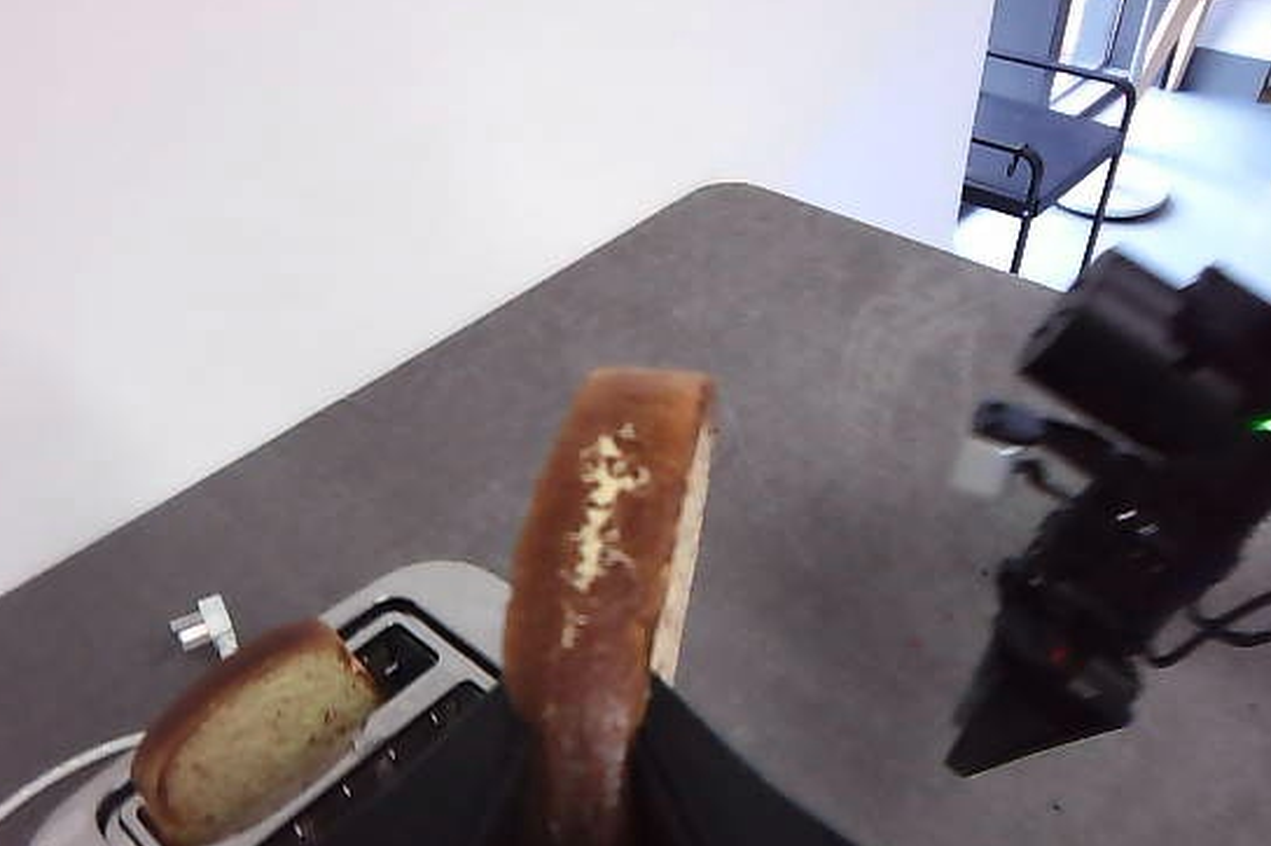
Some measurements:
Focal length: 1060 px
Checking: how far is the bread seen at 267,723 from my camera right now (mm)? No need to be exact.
461 millimeters, roughly.
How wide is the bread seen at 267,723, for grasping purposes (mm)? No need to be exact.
About 64 millimeters across.
